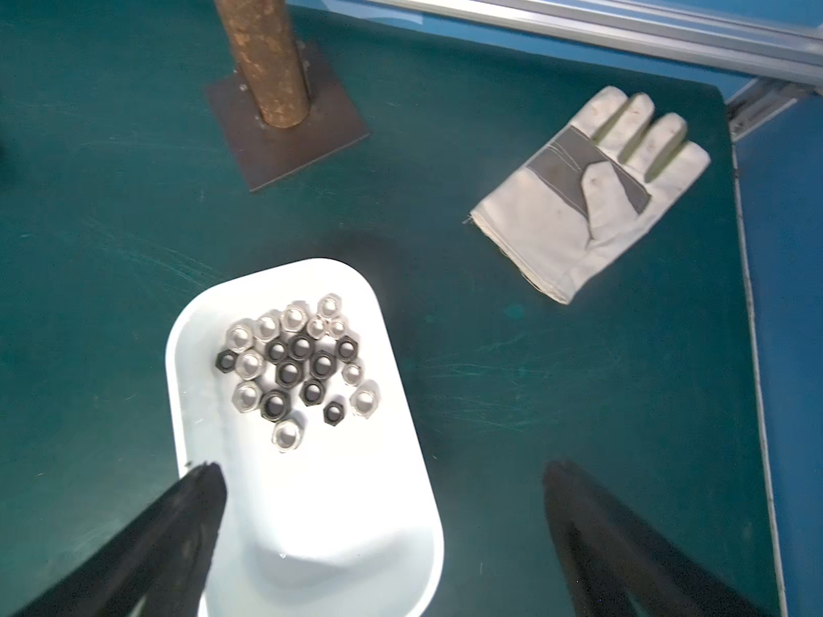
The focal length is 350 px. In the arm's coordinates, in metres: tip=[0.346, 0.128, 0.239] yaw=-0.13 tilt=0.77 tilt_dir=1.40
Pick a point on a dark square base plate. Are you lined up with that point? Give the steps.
Dark square base plate: at (289, 139)
Where the gripper would land if lowered straight down: (367, 444)
Offset right in the image: about -0.090 m
Offset up in the image: about 0.297 m
Image right, in the arm's axes = (cos(yaw), sin(yaw)) = (cos(-0.13), sin(-0.13)) = (0.992, -0.130)
Image up, in the arm's axes = (-sin(yaw), cos(yaw)) = (0.130, 0.992)
Move = offset right * image right + offset up * image up = -0.090 * (0.992, -0.130) + 0.297 * (0.130, 0.992) = (-0.051, 0.306) m
New position = tip + move = (0.346, 0.128) + (-0.051, 0.306) = (0.295, 0.434) m
Distance to move = sqrt((-0.051)^2 + 0.306^2) = 0.310 m
Lined up (within 0.02 m)? 0.310 >= 0.02, so no
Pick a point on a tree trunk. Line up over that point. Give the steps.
Tree trunk: at (268, 65)
Where the gripper would land if lowered straight down: (367, 444)
Offset right in the image: about -0.093 m
Offset up in the image: about 0.298 m
Image right, in the arm's axes = (cos(yaw), sin(yaw)) = (cos(-0.13), sin(-0.13)) = (0.992, -0.130)
Image up, in the arm's axes = (-sin(yaw), cos(yaw)) = (0.130, 0.992)
Move = offset right * image right + offset up * image up = -0.093 * (0.992, -0.130) + 0.298 * (0.130, 0.992) = (-0.054, 0.308) m
New position = tip + move = (0.346, 0.128) + (-0.054, 0.308) = (0.292, 0.436) m
Distance to move = sqrt((-0.054)^2 + 0.308^2) = 0.313 m
Lined up to begin with (within 0.02 m)? 0.313 >= 0.02, so no
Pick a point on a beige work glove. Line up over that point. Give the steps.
Beige work glove: at (588, 197)
Where the gripper would land if lowered straight down: (367, 444)
Offset right in the image: about 0.238 m
Offset up in the image: about 0.237 m
Image right, in the arm's axes = (cos(yaw), sin(yaw)) = (cos(-0.13), sin(-0.13)) = (0.992, -0.130)
Image up, in the arm's axes = (-sin(yaw), cos(yaw)) = (0.130, 0.992)
Move = offset right * image right + offset up * image up = 0.238 * (0.992, -0.130) + 0.237 * (0.130, 0.992) = (0.267, 0.204) m
New position = tip + move = (0.346, 0.128) + (0.267, 0.204) = (0.613, 0.332) m
Distance to move = sqrt(0.267^2 + 0.204^2) = 0.336 m
Lined up to begin with (within 0.02 m)? 0.336 >= 0.02, so no
